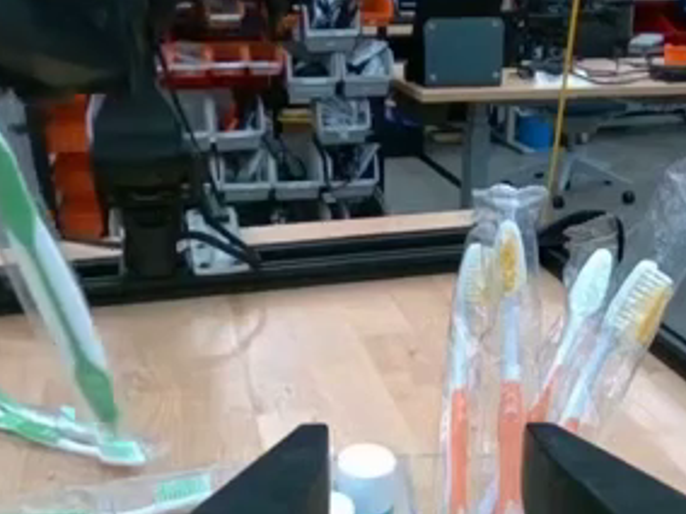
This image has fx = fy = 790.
1. In this picture, how far from the camera is pixel (221, 49)? Reply in plain English.
I'd estimate 7.7 ft.
2. Which sits further from the lens, pixel (677, 331) or pixel (112, 261)? Reply in plain English.
Pixel (112, 261) is farther.
3. Please report the distance between the lens and pixel (225, 95). Reply in plain English.
Roughly 7.8 ft from the viewpoint.
4. How far away does pixel (486, 49) sit from the point where this was shot? Reply in plain English.
7.7 ft or so.
5. Tell me whether pixel (240, 343) is closer to the camera than pixel (346, 114). (Y/N)
Y
